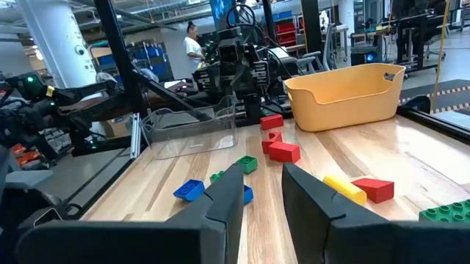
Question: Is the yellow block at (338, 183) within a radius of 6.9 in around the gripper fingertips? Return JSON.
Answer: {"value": false}

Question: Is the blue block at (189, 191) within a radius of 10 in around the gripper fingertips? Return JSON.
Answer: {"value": false}

